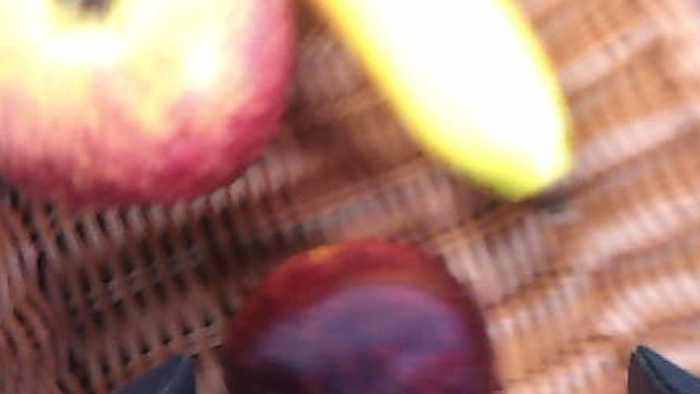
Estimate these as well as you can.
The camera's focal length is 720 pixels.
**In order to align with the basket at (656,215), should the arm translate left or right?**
Right, that's it.

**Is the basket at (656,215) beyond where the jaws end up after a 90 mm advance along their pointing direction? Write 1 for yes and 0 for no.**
0

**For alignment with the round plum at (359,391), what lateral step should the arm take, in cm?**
1.1 cm left.

